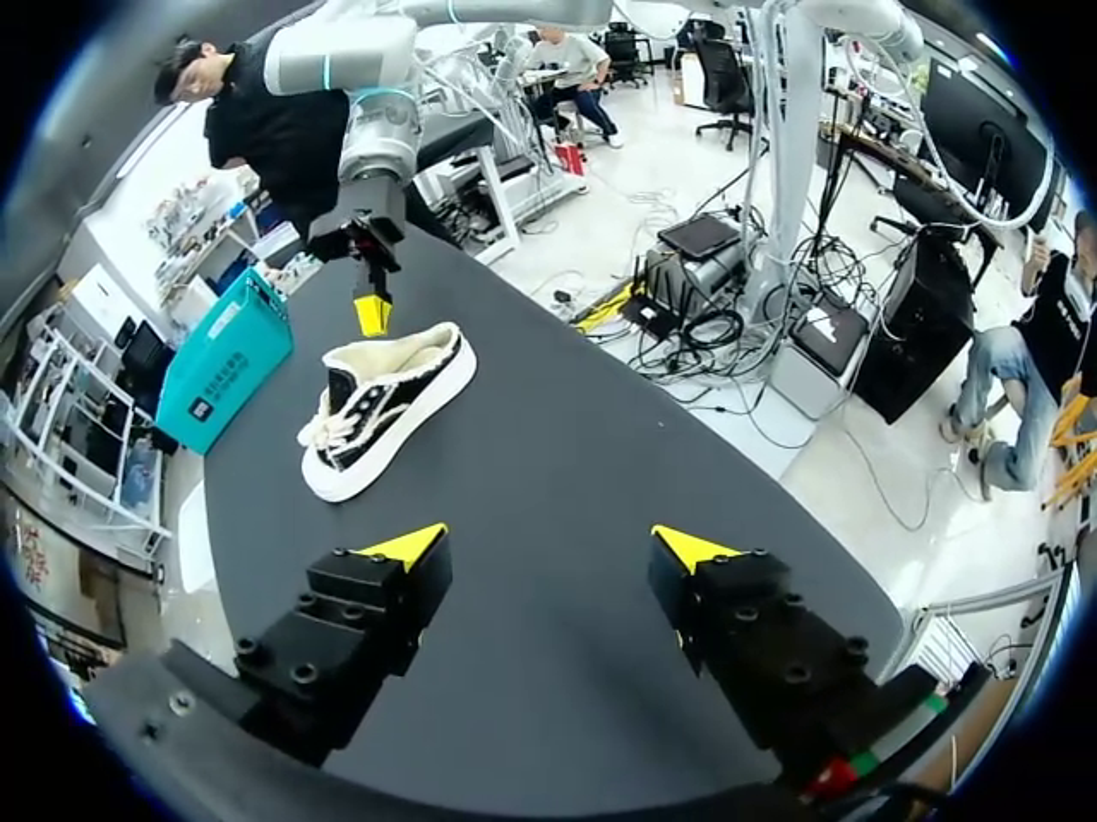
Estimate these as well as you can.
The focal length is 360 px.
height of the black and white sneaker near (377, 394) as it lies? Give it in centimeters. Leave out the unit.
11.7
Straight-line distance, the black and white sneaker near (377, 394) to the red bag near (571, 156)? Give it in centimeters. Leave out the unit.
220.7
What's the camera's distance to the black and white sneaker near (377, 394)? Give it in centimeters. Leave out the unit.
32.9
